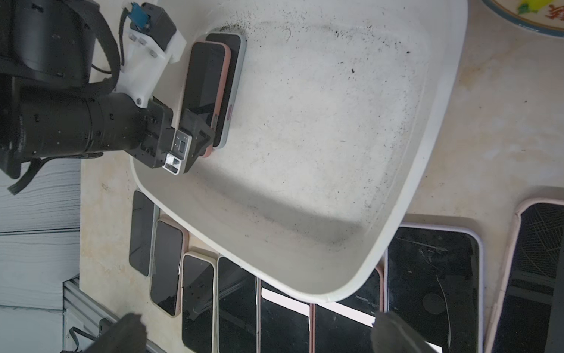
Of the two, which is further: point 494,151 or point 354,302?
point 354,302

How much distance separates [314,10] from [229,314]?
0.392 meters

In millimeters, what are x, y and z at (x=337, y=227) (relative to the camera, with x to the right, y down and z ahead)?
(60, 53, 287)

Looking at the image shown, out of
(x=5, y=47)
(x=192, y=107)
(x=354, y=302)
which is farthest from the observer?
(x=192, y=107)

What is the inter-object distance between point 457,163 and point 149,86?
0.972ft

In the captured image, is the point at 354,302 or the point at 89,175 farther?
the point at 89,175

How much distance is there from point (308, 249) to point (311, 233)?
18mm

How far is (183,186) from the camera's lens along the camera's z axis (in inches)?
14.13

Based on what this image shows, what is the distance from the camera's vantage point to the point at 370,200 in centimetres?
27.1

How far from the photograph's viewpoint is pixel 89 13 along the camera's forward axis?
0.155 metres

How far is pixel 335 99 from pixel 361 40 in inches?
2.34

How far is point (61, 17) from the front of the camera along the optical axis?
14.6cm

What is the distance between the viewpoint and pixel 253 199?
0.342 m

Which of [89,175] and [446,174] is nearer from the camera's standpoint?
[446,174]

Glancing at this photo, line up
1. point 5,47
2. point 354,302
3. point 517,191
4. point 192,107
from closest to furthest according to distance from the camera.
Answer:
point 5,47 → point 517,191 → point 354,302 → point 192,107

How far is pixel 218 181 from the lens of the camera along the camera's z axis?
0.371m

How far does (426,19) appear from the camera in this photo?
225 mm

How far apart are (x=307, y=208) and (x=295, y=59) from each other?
0.549 feet

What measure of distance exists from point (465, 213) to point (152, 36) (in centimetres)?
32.2

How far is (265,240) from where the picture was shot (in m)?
0.301

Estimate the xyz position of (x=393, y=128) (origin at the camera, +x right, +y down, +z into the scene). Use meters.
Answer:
(0.108, -0.044, 0.257)

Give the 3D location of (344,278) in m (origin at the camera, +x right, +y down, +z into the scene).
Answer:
(0.055, 0.085, 0.234)

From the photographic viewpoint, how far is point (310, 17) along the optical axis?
0.289 m
